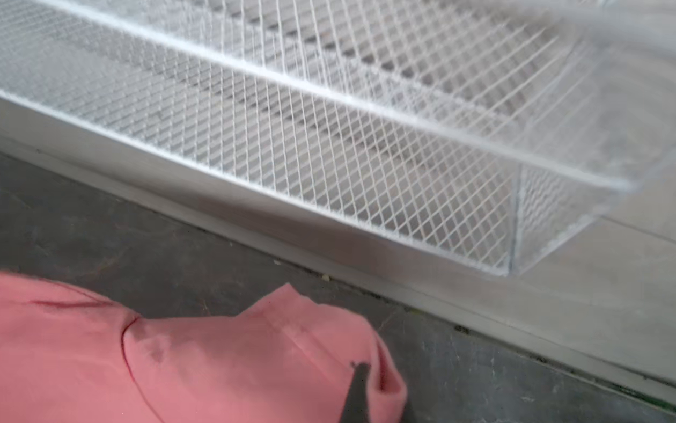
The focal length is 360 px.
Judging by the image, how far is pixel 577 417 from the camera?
1.334ft

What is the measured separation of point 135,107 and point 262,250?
0.990 feet

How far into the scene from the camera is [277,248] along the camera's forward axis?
1.629 ft

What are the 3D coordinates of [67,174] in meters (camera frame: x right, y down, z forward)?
(-0.361, -0.052, 0.539)

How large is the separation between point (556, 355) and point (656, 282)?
177mm

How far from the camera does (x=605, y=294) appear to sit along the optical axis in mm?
348

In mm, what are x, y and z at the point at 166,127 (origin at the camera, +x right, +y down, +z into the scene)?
(-91, -44, 206)

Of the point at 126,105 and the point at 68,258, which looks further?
the point at 68,258

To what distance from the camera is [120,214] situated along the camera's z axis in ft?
1.659

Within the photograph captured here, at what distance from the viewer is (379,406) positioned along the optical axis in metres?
0.079

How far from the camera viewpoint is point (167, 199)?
1.732ft

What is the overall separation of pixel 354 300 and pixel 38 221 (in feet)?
1.303

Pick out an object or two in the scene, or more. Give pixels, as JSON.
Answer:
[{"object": "white wire mesh shelf", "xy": [335, 75]}]

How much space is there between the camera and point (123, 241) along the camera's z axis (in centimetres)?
48.9

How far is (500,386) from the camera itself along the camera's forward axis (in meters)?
0.421

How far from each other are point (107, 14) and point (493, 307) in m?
0.457

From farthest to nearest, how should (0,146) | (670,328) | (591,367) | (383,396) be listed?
(0,146) > (591,367) > (670,328) > (383,396)

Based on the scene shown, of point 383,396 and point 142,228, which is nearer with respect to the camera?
point 383,396
